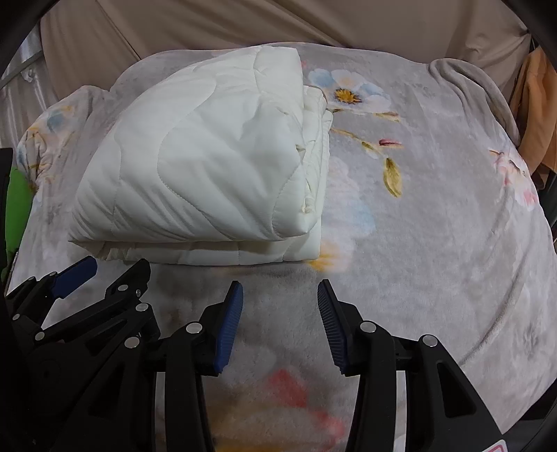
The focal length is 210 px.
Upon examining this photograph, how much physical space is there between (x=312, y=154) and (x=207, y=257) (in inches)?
4.82

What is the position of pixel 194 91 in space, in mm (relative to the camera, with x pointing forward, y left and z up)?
(147, 74, 124)

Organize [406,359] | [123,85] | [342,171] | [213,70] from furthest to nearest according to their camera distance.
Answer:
[123,85] → [342,171] → [213,70] → [406,359]

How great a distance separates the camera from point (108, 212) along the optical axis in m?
0.129

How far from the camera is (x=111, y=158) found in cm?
13.2

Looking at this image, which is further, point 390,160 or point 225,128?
point 390,160

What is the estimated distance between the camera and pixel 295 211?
0.113 metres

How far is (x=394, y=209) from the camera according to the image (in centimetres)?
22.6

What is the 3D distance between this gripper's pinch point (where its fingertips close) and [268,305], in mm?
61

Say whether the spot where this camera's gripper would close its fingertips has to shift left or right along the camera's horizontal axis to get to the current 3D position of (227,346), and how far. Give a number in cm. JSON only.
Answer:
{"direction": "left", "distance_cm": 2.2}

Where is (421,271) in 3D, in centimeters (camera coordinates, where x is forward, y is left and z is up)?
(18.9, -14.9, -3.9)

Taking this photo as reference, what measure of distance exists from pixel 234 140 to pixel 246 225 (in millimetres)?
55

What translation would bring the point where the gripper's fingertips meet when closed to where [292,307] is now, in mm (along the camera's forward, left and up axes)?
(53, -10, -28)

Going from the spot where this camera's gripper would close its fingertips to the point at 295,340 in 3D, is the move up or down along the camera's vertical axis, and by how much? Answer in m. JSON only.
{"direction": "down", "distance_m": 0.054}

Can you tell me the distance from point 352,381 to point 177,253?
0.628 ft

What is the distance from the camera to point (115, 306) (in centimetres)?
8.4

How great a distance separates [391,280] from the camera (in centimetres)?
18.8

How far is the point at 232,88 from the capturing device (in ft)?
0.476

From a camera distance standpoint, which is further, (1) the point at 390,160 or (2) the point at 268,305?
(1) the point at 390,160

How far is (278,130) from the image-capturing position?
11.6 centimetres

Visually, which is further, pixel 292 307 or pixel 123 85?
pixel 123 85

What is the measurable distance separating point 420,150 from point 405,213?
0.147 m

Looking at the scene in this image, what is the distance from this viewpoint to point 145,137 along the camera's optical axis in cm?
13.1

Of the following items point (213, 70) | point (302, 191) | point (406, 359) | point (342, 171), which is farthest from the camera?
point (342, 171)

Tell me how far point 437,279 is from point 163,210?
25.8 centimetres

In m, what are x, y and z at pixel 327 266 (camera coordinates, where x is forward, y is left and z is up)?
(0.198, -0.045, -0.030)

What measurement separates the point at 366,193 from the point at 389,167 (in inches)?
2.62
